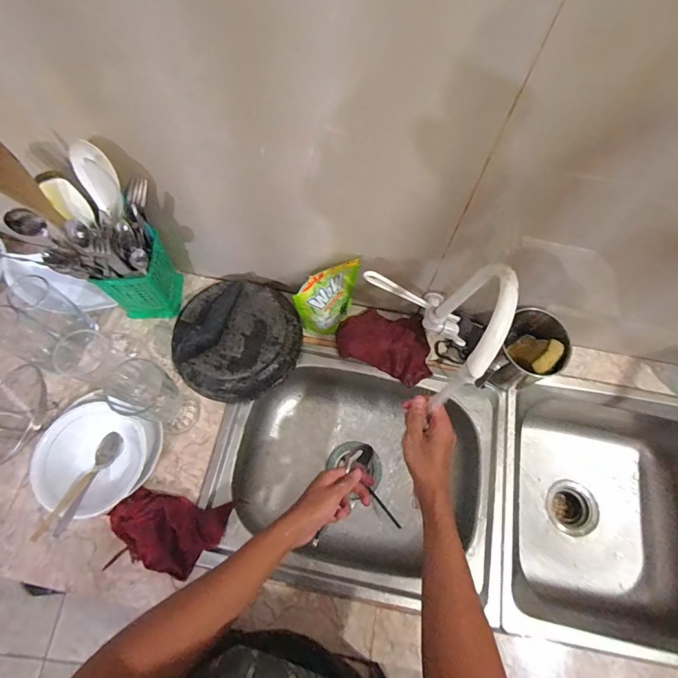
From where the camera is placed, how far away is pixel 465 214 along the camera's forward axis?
54.6cm

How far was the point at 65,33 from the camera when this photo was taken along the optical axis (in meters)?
0.489

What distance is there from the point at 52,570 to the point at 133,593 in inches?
5.16

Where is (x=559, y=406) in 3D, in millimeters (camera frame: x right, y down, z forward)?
(437, 134, 815)

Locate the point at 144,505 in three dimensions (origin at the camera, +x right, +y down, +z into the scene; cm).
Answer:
(-30.5, 26.1, 64.4)

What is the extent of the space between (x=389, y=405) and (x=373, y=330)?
0.189 meters

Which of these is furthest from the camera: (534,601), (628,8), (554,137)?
(534,601)

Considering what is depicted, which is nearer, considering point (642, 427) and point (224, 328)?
point (224, 328)

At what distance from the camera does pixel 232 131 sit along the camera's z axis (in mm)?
616

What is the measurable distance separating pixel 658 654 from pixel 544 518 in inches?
10.33

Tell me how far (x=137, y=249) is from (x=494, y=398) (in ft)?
2.129

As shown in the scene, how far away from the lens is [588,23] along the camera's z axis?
1.092 ft

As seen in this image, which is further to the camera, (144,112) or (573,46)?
(144,112)

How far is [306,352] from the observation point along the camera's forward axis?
789mm

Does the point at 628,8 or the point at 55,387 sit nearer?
the point at 628,8

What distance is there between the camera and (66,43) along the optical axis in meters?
0.499

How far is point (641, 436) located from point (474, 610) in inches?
27.15

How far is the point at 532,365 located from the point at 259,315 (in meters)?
0.470

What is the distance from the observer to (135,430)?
0.684m

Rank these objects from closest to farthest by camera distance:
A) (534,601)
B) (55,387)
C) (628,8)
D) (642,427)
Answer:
(628,8) < (534,601) < (55,387) < (642,427)

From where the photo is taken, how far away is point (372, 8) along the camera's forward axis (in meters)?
0.361

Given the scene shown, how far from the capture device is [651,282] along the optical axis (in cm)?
60.4

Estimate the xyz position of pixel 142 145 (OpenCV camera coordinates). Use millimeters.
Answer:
(-304, -300, 638)
